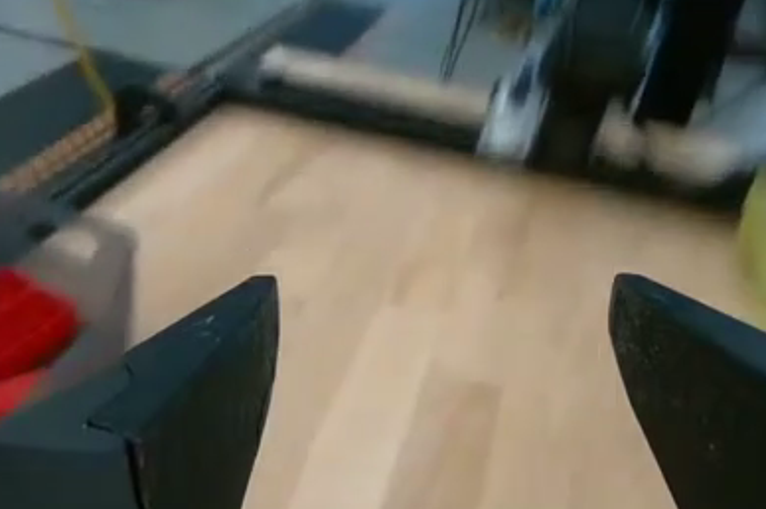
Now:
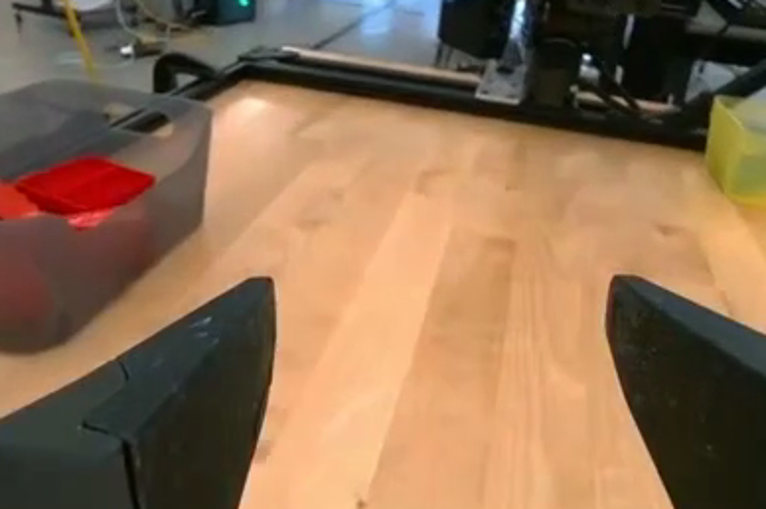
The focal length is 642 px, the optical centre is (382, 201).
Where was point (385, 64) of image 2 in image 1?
[385, 81]
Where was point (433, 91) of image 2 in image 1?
[431, 134]
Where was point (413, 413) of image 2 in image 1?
out of view
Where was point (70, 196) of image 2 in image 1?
out of view
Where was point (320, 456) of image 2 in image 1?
out of view
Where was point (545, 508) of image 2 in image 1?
out of view
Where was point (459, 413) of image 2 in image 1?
out of view
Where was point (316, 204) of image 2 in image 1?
hidden
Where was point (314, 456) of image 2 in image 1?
out of view
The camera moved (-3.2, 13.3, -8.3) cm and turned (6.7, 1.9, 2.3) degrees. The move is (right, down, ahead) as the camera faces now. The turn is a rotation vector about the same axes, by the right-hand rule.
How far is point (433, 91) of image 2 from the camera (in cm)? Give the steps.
Match in image 1: (431, 134)
Lens distortion: small
Corrected for the turn = (431, 134) rotated by (-6.7, -1.9, -2.3) degrees = (408, 208)
Parallax in y = 208 - 91 = 117 px
Pixels from centre = 208 - 201 = 7 px
Depth = (focal length * move down - pixels from centre * move ahead) / parallax = (642 * 13.3 - 7 * (-8.3)) / 117 = (8538.6 - (-58.1)) / 117 = 8596.7 / 117 = 73.5 cm
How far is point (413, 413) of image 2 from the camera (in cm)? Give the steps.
Match in image 1: out of view, so can't triangulate
Depth ~ 30.8 cm
